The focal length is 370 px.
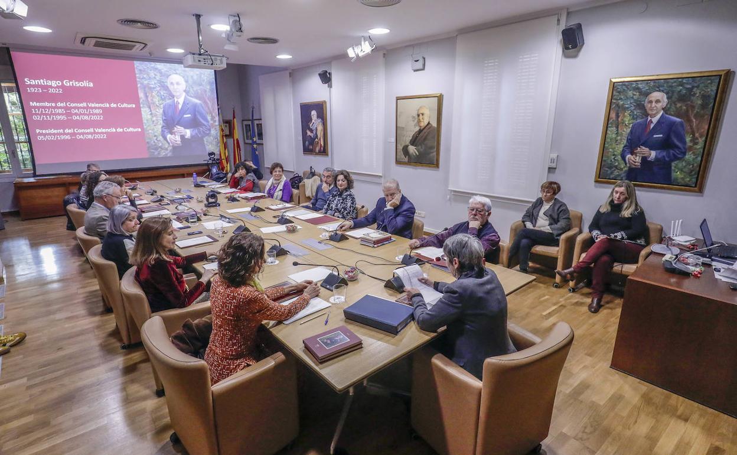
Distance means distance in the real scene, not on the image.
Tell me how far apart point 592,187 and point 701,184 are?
0.91 m

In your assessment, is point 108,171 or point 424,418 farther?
point 108,171

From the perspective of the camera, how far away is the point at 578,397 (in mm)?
2400

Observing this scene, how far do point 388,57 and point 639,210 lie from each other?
4183mm

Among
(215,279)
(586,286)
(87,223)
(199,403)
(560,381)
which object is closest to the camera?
(199,403)

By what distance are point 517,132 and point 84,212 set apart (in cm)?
533

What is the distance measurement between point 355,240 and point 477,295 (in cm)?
173

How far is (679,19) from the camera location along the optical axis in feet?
10.9

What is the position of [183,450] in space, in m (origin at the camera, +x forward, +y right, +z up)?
(2.02, -1.02, -1.22)

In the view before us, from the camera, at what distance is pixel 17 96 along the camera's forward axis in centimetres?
684

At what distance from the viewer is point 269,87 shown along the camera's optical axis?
870 cm

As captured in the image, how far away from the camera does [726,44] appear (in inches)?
124

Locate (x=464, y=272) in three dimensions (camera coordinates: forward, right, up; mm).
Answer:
(1831, 477, -222)

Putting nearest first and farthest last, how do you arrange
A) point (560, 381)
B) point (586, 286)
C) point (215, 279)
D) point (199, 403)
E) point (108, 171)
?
point (199, 403) → point (215, 279) → point (560, 381) → point (586, 286) → point (108, 171)

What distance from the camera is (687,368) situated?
7.83ft

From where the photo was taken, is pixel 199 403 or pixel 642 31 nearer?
pixel 199 403

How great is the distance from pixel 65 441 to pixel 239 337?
4.28ft

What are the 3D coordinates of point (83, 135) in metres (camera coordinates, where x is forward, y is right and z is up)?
(7.37, -5.70, 1.85)

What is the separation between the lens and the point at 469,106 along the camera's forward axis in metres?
5.04

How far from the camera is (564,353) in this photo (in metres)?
1.60

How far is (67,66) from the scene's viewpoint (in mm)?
6945

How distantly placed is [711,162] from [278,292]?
3972 millimetres

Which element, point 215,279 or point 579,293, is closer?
point 215,279
